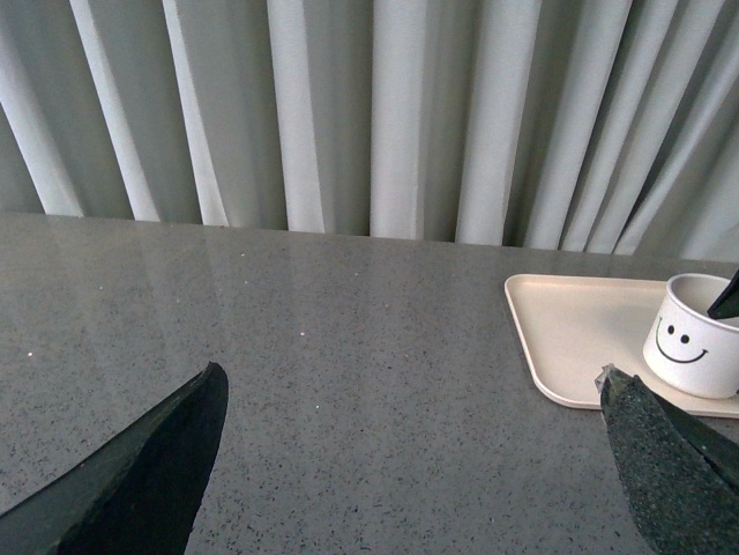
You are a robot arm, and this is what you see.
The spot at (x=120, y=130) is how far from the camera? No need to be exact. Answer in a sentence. From where the picture was taken, the spot at (x=120, y=130) is about 64cm away.
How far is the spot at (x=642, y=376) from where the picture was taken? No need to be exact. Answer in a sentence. Seen from the camera, the spot at (x=642, y=376) lies at a depth of 45cm.
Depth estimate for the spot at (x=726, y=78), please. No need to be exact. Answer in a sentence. In camera coordinates, the spot at (x=726, y=78) has a depth of 52cm.
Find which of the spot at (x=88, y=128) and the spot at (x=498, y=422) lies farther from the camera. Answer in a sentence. Between the spot at (x=498, y=422) and the spot at (x=88, y=128), the one that lies farther from the camera is the spot at (x=88, y=128).
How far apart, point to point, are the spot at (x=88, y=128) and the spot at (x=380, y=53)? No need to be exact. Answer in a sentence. From the spot at (x=88, y=128) to the spot at (x=380, y=53) it is 46cm.
